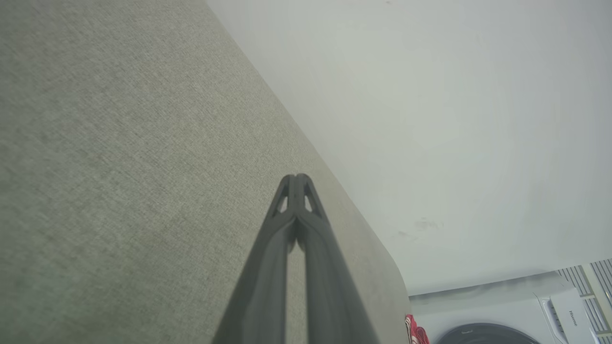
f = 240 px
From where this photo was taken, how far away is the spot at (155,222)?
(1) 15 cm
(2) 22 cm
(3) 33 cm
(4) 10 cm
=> 1
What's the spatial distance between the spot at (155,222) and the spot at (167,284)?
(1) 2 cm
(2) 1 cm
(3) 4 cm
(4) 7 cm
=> 3
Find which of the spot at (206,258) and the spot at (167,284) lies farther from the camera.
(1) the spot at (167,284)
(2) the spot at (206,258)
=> 2
